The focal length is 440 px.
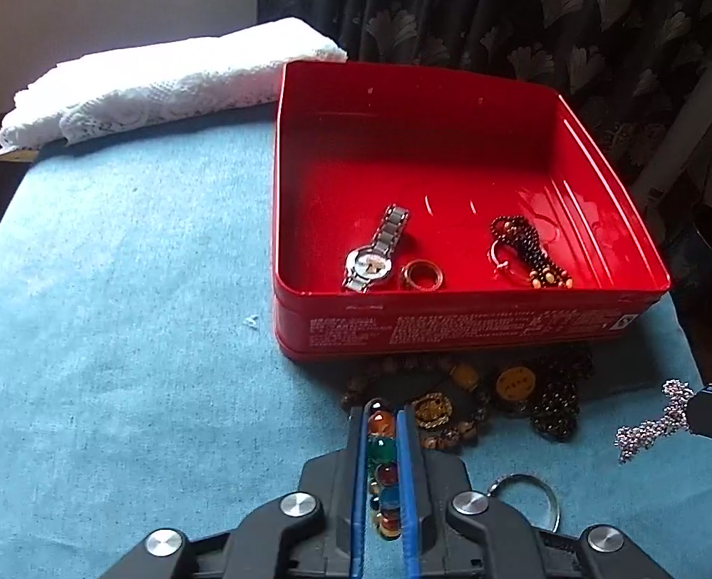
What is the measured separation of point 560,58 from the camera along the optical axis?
910mm

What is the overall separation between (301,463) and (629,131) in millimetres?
1301

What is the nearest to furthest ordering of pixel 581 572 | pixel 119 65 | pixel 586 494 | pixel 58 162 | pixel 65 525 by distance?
pixel 581 572
pixel 65 525
pixel 586 494
pixel 58 162
pixel 119 65

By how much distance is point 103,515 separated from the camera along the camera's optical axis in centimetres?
18.4

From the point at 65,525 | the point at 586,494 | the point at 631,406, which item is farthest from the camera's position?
the point at 631,406

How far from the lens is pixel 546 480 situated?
221 mm

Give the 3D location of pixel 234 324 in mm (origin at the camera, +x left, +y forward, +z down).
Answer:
(74, 259, 21)

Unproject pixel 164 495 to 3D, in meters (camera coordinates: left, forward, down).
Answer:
(0.103, 0.197, 0.107)

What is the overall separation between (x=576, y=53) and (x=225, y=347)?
106.5 cm

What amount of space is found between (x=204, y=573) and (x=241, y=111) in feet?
1.290

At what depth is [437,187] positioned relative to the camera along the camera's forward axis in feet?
1.141

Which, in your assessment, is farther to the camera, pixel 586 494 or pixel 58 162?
pixel 58 162

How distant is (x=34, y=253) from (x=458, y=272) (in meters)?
0.321

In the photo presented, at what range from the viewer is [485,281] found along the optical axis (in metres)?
0.299

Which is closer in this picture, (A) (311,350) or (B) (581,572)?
(B) (581,572)

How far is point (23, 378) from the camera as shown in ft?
0.714

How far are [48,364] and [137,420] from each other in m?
0.079

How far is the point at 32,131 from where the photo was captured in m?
0.312

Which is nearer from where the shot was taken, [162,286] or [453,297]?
[453,297]

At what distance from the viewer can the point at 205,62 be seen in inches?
14.11

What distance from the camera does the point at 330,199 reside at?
32.5 centimetres

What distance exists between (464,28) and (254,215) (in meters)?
0.816

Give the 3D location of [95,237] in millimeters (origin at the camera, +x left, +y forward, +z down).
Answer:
(195, 284, -40)
